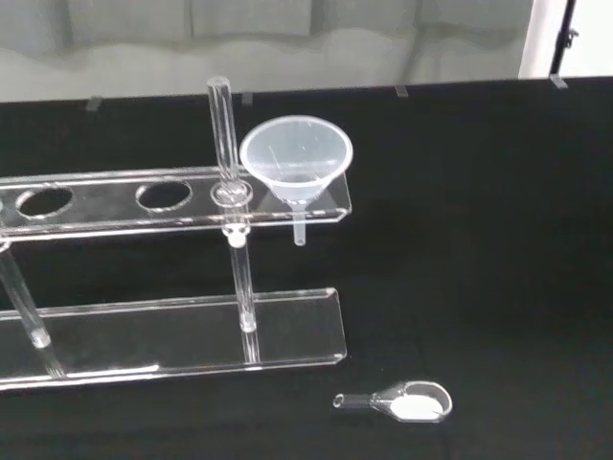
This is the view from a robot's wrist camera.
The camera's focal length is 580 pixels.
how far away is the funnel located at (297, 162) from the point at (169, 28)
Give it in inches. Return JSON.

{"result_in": 28.6}

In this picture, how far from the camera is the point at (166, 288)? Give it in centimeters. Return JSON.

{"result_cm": 66.6}

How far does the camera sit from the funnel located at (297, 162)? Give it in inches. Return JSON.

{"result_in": 19.8}

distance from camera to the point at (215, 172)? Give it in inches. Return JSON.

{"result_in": 20.0}

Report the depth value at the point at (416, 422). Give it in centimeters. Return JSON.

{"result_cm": 52.8}

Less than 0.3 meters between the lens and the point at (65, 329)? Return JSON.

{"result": false}

